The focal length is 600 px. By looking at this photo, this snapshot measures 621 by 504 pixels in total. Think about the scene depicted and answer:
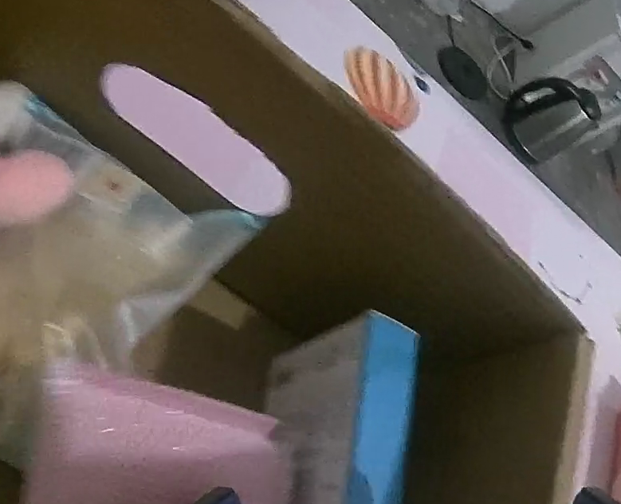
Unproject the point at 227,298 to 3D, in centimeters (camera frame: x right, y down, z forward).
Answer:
(-3.4, 1.8, 24.2)

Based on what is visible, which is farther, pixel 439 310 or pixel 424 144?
pixel 424 144

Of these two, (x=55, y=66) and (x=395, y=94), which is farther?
(x=395, y=94)

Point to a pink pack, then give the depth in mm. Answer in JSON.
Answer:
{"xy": [148, 452], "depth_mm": 151}

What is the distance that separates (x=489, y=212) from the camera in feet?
1.278

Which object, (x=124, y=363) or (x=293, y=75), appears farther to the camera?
(x=124, y=363)

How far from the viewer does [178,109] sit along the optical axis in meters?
0.186

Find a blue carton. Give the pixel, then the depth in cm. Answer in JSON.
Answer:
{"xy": [355, 476], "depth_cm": 16.4}

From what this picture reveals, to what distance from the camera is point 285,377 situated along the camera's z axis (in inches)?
8.79

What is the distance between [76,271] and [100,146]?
0.056 metres

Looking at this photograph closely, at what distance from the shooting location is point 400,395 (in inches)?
7.19

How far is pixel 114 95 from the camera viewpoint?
0.610ft

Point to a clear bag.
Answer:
[100,261]

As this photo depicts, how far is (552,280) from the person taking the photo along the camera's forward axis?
0.403m

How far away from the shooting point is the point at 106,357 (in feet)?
0.587

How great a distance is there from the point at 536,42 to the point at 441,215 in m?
1.519

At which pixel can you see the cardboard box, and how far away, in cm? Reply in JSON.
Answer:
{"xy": [467, 325], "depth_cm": 20.4}

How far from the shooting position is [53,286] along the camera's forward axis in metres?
0.165

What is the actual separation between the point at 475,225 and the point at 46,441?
137 mm

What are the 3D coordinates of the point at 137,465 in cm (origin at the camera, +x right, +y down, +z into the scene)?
(-4.8, 5.5, 14.8)

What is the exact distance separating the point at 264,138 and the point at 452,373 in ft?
0.373
